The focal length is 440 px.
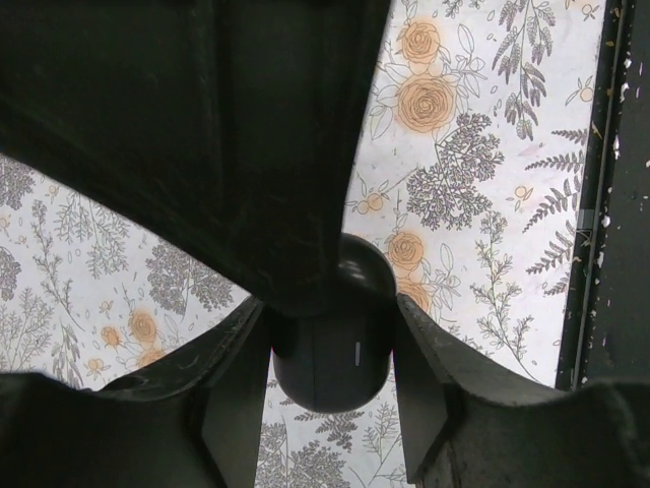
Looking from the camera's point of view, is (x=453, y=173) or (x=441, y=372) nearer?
(x=441, y=372)

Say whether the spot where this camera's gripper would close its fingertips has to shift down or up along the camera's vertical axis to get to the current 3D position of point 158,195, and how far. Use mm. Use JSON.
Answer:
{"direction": "up", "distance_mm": 29}

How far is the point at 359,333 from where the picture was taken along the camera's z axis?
130 mm

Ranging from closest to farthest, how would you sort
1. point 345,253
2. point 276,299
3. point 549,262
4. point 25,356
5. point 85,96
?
point 85,96, point 276,299, point 345,253, point 549,262, point 25,356

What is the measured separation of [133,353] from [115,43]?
398mm

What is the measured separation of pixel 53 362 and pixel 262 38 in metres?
0.478

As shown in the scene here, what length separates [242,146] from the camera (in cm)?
7.7

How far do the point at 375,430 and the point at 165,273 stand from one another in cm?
22.4

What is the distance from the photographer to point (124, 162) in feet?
0.242

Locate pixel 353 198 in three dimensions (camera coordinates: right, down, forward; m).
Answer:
(0.022, -0.034, 0.331)

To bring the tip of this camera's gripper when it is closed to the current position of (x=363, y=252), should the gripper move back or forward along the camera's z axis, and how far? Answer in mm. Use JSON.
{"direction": "back", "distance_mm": 25}

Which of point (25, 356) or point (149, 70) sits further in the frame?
point (25, 356)

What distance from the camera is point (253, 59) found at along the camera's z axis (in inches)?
2.74

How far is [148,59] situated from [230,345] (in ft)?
0.191

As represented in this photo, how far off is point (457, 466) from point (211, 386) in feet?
0.137

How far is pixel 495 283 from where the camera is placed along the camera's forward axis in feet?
1.019

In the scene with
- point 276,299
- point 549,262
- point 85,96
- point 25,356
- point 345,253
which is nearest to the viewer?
point 85,96

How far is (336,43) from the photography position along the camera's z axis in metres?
0.068

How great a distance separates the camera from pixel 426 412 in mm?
89

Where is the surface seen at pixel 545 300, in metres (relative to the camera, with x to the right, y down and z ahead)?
(0.156, 0.040, 0.302)

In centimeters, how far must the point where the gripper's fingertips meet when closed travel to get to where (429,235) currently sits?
18.7

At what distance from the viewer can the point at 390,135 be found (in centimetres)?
31.6

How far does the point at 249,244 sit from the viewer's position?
8.9cm

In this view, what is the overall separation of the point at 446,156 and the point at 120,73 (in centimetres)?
27.0

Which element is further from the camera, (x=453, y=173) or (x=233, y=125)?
(x=453, y=173)

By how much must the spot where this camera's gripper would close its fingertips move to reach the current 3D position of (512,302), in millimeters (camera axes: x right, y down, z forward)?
(133, 22, 160)

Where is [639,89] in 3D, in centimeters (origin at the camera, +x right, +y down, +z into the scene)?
(19.9, -9.7, 26.8)
